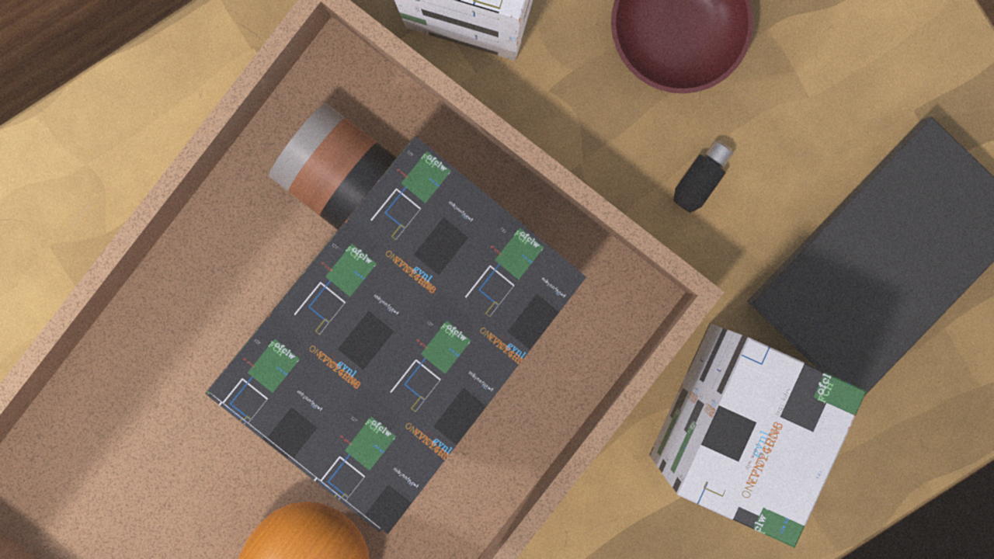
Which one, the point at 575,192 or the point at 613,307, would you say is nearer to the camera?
the point at 575,192

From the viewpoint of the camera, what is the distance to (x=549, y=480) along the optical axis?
111.0 centimetres

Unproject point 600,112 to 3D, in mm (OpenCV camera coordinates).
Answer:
(64, -103, 1161)

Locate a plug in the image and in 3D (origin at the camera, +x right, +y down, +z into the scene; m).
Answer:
(702, 177), at (0.125, -0.062, 1.141)

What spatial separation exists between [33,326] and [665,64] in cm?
42.5

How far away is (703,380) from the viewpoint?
1.074 metres

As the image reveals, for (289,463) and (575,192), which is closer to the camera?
(575,192)

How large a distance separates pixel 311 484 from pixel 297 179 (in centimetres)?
19.4

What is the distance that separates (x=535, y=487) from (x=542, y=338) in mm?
92

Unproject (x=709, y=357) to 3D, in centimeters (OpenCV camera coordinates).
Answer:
(12.4, 4.6, 109.4)

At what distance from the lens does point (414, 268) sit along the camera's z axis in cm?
105.8

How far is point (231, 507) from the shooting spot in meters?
1.162

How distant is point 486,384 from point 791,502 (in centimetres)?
18.9

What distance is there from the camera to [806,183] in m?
1.161

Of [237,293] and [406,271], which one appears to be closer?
[406,271]

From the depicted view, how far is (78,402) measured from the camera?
3.808ft

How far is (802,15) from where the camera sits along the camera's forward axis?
3.804ft

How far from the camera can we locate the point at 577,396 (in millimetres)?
1161

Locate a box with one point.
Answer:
(754,433)
